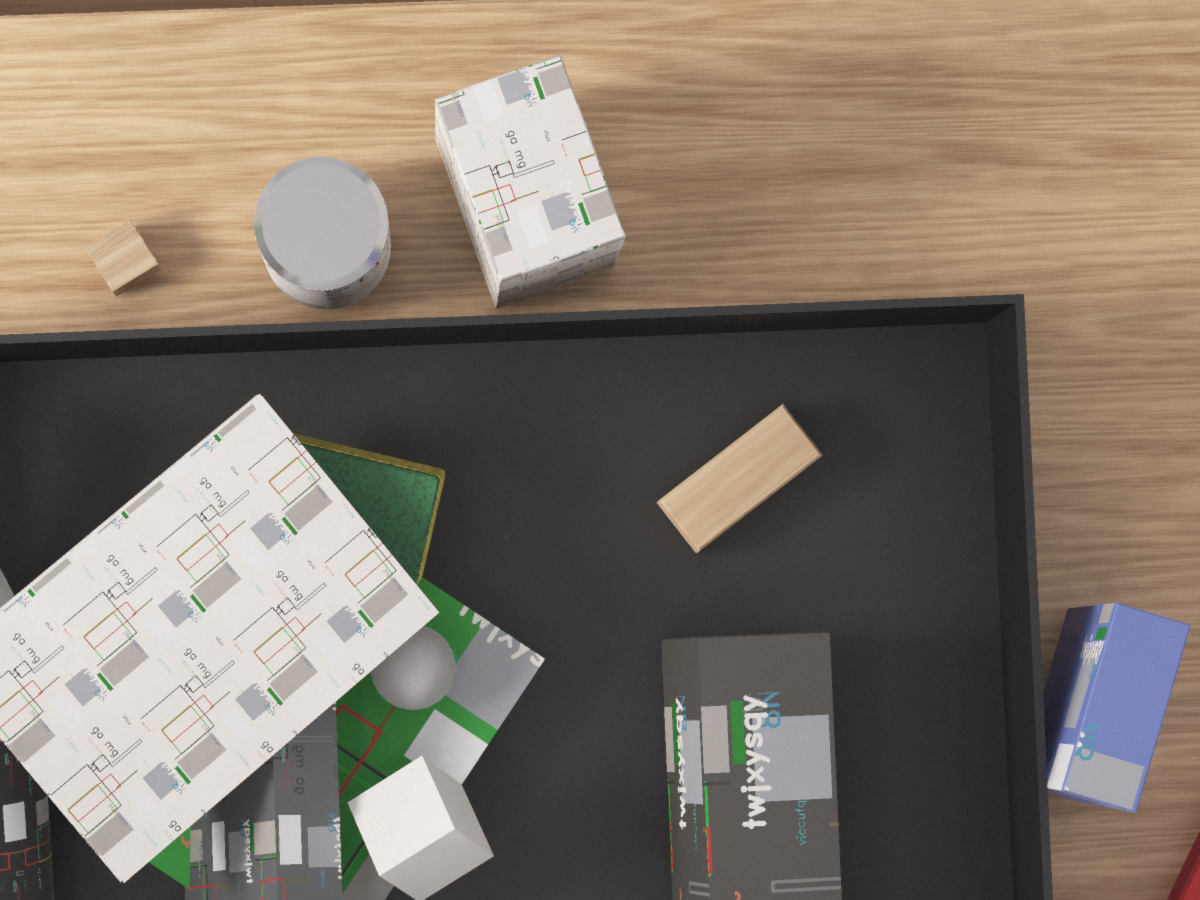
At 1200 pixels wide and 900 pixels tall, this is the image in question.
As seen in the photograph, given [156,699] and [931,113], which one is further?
[931,113]

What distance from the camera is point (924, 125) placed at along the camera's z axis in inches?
90.43

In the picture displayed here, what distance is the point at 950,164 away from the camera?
7.534 feet

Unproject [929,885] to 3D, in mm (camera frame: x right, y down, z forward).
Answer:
(170, 225, 2273)

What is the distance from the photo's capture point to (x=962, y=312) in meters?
2.216

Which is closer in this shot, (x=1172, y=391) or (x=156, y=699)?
(x=156, y=699)

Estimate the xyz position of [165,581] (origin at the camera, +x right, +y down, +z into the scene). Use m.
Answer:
(-0.212, 0.064, 2.147)

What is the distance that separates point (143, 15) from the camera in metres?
2.285

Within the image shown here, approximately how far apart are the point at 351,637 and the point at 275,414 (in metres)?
0.116

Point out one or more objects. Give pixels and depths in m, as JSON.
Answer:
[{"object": "box", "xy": [528, 181], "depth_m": 2.124}]

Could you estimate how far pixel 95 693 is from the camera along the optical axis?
213.5 cm

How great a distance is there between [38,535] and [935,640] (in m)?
0.467

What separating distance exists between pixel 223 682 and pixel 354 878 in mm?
142

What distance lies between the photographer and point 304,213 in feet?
7.088

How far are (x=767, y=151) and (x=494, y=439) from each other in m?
0.208

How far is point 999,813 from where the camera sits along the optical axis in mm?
2276

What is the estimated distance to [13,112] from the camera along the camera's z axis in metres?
2.280
